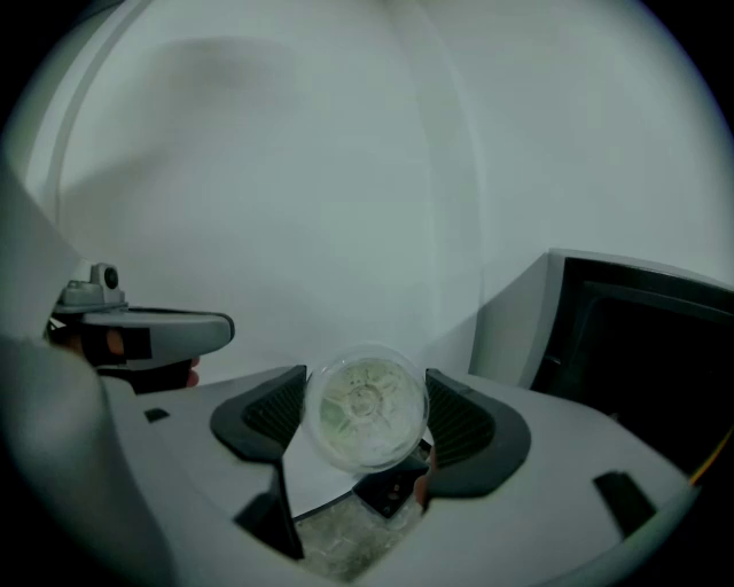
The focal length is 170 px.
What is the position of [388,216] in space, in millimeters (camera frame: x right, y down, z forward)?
(52, -180, 412)

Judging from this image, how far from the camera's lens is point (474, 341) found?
1.595ft

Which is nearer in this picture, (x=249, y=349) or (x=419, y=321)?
(x=249, y=349)

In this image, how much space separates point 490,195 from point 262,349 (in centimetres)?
67.2

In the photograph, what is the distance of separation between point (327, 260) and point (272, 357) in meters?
0.219

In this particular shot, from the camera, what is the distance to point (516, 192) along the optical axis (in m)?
0.341

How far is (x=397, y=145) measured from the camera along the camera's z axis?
39.3 centimetres

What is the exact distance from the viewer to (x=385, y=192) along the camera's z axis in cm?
39.8

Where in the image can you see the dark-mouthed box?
(642,343)

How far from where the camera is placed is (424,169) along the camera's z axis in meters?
0.466

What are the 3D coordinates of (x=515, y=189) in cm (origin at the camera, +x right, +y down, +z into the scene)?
(39.8, -26.4, 34.2)

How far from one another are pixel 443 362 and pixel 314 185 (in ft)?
2.242

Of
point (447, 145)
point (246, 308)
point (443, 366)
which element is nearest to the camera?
point (246, 308)

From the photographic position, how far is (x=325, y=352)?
1.207 feet

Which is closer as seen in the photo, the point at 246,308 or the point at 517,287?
the point at 246,308

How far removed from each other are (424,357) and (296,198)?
624mm

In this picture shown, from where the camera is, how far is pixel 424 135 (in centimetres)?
44.0

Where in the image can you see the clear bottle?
(362,407)

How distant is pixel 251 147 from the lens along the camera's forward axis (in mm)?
215
